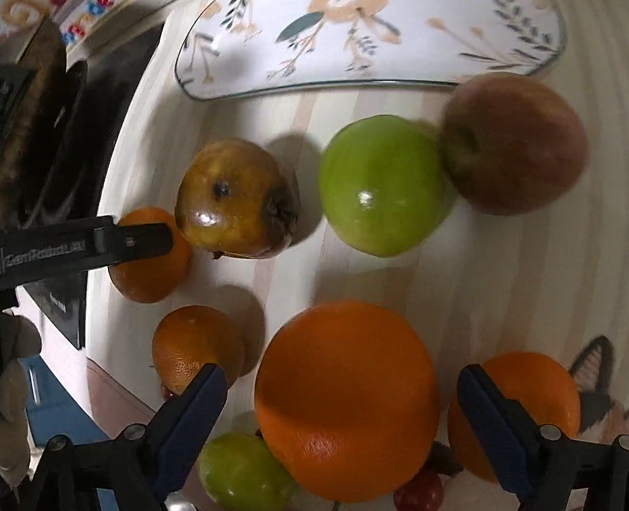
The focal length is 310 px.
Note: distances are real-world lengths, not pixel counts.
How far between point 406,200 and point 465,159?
0.03m

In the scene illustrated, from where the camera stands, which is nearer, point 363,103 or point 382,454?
point 382,454

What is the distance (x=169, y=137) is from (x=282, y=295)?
174mm

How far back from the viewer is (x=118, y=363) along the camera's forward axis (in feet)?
0.81

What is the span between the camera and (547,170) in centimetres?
8.4

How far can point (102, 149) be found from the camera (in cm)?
28.0

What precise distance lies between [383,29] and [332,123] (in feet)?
0.26

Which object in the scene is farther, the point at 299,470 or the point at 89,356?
the point at 89,356

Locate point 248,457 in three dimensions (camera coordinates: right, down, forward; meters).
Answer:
(-0.039, 0.110, 0.143)

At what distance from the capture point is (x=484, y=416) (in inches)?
3.02

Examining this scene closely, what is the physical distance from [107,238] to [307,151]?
0.397 ft

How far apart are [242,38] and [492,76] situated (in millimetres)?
204

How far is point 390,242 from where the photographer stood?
0.12 m

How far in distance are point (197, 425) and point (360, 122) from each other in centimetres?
12.9

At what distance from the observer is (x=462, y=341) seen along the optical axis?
13.9 centimetres

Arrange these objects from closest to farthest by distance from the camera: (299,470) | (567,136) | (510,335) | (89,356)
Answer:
(567,136), (299,470), (510,335), (89,356)

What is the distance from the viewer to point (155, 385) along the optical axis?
0.724 feet

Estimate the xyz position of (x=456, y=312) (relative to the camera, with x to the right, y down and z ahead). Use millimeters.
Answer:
(71, 28, 142)

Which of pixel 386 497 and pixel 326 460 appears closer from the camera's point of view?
pixel 326 460

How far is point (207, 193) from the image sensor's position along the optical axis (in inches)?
4.98

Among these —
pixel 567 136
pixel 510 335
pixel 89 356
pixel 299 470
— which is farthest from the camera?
pixel 89 356

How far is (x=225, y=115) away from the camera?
0.689 feet

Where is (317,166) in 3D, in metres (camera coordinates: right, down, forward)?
(0.001, -0.052, 0.177)
